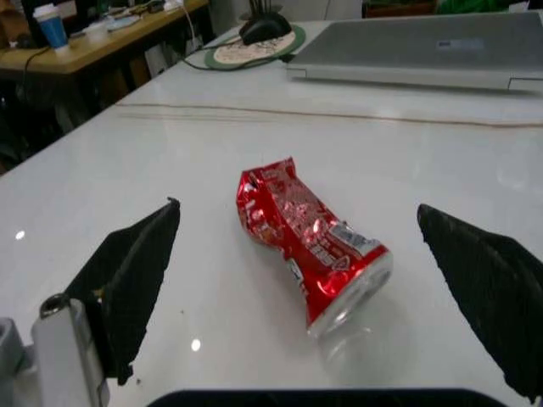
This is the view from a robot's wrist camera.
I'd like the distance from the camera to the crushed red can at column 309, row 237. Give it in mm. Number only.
156
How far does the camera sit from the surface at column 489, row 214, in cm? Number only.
19.9
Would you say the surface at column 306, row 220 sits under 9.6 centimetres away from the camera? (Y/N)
N
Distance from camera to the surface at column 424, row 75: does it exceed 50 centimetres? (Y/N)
N
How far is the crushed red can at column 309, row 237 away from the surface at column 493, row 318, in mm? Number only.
89
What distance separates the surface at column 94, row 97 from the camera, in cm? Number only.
105.5
